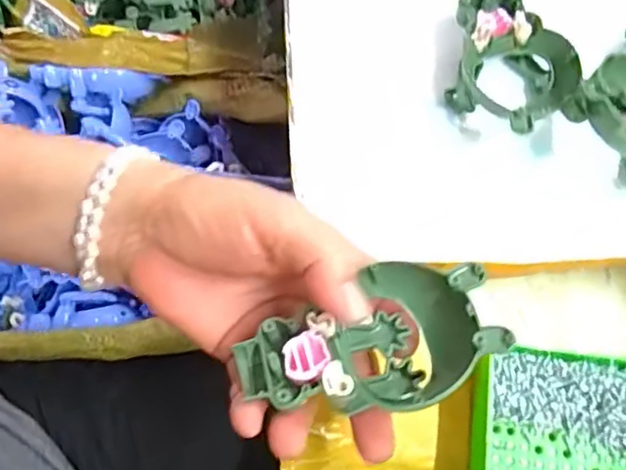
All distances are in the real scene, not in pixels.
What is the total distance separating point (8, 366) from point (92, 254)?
0.647 ft

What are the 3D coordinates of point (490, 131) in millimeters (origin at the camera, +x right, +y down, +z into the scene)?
(100, -58, 331)

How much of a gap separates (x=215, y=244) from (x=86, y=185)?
67 millimetres

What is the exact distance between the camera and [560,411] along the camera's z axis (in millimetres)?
291

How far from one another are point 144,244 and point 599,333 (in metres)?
0.25

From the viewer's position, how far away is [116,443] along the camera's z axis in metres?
0.37

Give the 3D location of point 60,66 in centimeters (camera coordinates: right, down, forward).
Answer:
(-19.7, -13.1, 45.8)

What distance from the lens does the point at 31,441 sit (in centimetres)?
34.4

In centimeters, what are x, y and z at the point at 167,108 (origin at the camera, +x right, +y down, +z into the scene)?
(-11.8, -10.2, 47.5)

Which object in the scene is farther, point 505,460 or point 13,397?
point 13,397

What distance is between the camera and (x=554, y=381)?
0.945 feet

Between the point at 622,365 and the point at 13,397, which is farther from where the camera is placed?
the point at 13,397

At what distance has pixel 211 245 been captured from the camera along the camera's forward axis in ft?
0.75

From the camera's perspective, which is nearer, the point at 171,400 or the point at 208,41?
the point at 171,400

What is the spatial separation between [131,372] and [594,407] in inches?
10.57

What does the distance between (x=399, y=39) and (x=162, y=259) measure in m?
0.21

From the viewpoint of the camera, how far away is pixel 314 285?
21.4 centimetres

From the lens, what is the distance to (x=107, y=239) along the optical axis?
248mm

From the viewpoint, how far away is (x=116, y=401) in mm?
366

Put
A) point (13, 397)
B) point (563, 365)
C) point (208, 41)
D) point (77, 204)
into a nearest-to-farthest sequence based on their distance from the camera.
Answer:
point (77, 204), point (563, 365), point (13, 397), point (208, 41)

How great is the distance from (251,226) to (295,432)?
8.0 cm

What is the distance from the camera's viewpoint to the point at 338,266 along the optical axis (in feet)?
0.71

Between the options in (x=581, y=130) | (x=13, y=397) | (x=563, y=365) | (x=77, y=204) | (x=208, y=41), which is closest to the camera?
(x=77, y=204)
